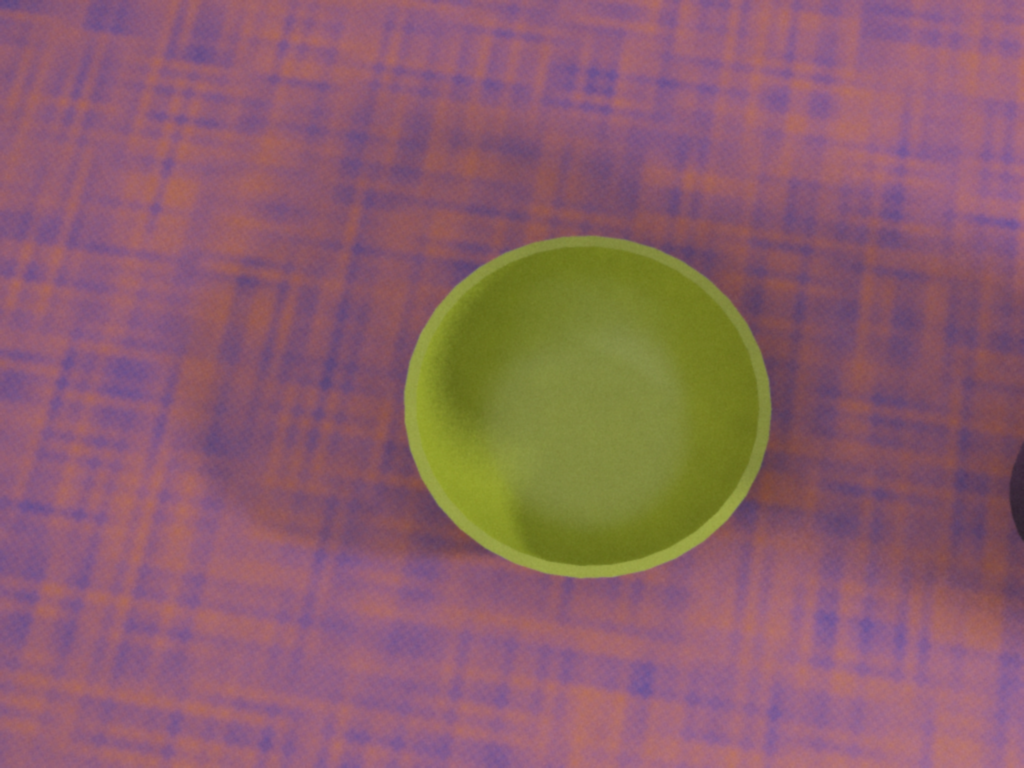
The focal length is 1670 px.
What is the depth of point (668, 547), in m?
0.41
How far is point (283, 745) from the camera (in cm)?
42.3
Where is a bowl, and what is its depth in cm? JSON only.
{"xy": [587, 406], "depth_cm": 45.2}
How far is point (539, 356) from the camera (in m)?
0.46
